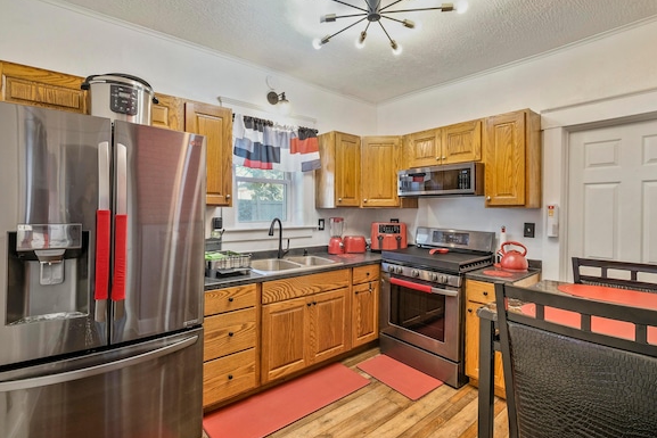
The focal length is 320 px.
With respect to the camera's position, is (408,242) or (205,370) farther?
(408,242)

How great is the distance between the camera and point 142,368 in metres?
1.59

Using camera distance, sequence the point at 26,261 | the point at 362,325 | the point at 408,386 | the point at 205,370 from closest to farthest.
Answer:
the point at 26,261 < the point at 205,370 < the point at 408,386 < the point at 362,325

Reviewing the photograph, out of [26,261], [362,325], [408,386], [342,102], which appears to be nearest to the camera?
[26,261]

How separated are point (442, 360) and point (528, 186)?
5.14 feet

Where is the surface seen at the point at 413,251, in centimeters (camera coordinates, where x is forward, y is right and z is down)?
(316, 84, 33)

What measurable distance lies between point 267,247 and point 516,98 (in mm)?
2642

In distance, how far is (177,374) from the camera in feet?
5.64

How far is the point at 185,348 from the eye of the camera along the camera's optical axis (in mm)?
1742

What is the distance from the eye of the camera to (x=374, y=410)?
7.19ft

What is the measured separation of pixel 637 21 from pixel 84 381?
3.95 metres

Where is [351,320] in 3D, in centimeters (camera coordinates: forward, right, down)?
(284, 20, 90)

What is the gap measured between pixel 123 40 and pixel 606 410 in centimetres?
323

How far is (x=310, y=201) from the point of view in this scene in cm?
338

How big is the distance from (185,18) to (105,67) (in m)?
0.66

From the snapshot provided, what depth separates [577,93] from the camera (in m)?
2.56

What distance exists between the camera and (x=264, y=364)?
228 centimetres

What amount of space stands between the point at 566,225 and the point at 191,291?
290 centimetres

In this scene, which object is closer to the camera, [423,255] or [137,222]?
[137,222]

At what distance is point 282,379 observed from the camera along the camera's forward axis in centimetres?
247

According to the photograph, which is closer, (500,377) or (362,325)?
(500,377)

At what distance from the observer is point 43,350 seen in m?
1.35

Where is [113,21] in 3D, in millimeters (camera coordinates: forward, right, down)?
(2223, -1528, -1405)
